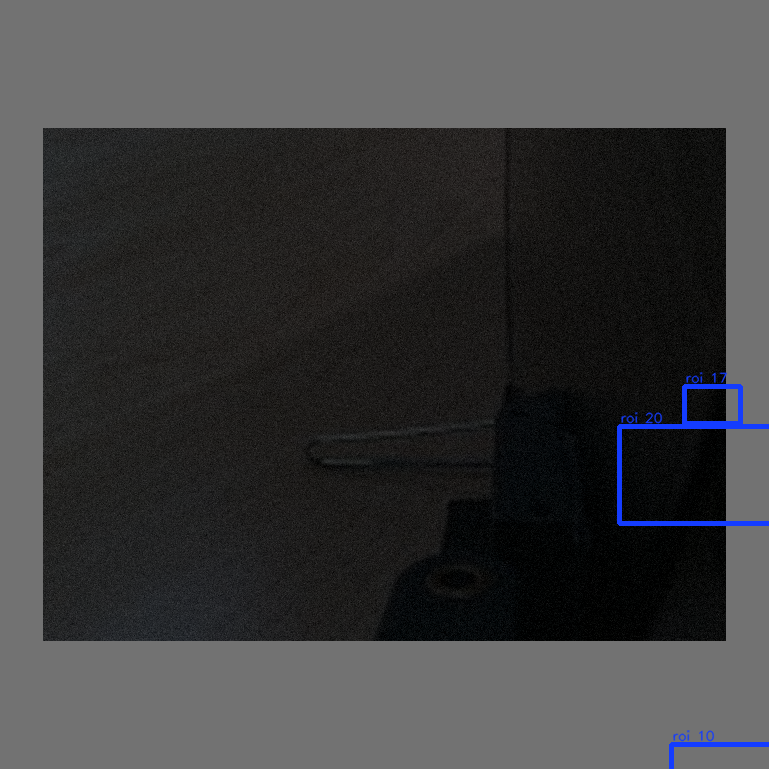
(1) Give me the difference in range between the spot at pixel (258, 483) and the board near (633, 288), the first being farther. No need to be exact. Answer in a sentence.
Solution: That's about 204 mm.
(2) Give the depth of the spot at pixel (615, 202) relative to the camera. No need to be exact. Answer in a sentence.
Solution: The camera is 79 mm from the spot at pixel (615, 202).
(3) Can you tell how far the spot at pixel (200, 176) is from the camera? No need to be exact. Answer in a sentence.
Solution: I'd estimate 369 mm.
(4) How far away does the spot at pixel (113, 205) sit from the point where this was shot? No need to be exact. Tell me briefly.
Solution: Roughly 347 mm.
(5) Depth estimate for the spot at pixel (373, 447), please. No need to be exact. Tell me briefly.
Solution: Around 291 mm.
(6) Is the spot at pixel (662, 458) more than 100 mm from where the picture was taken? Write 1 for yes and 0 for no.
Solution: 0
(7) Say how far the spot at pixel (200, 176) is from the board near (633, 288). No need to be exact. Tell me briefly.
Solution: Approximately 327 mm.
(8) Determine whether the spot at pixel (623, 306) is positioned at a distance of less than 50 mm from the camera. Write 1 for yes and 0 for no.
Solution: 0
